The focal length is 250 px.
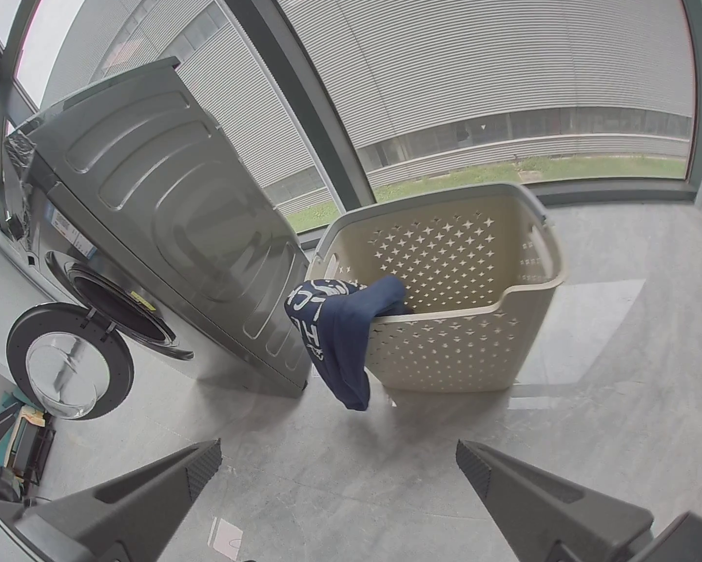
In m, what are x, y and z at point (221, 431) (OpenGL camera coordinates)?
(-0.423, -0.485, -0.672)

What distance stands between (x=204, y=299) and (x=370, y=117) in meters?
0.77

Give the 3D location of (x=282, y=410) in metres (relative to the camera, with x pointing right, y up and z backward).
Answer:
(-0.197, -0.370, -0.654)

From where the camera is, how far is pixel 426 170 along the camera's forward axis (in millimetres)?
897

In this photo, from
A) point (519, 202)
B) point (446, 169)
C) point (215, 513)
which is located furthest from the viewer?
point (446, 169)

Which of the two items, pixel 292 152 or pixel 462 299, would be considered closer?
pixel 462 299

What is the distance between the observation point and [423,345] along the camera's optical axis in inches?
15.04

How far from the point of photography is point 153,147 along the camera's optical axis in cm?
35.7

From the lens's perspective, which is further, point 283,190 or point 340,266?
point 283,190

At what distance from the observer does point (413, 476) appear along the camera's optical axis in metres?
0.42

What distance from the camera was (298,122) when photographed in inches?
28.58

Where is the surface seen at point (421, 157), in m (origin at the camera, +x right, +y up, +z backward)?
(0.254, 0.446, -0.867)

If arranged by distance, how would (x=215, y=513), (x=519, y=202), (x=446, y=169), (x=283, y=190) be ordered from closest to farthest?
(x=519, y=202) < (x=215, y=513) < (x=446, y=169) < (x=283, y=190)

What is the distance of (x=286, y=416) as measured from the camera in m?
0.63

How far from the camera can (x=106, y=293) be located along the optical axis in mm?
545

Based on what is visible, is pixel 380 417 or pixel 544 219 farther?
pixel 380 417

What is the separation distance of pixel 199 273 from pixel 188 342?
16.8 centimetres

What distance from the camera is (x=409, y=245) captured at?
541mm

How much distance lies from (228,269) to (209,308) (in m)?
0.09

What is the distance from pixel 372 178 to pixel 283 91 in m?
0.45

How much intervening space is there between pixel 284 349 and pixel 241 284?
0.20 metres

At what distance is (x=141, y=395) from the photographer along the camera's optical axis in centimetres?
97.7

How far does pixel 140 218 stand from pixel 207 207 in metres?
0.15
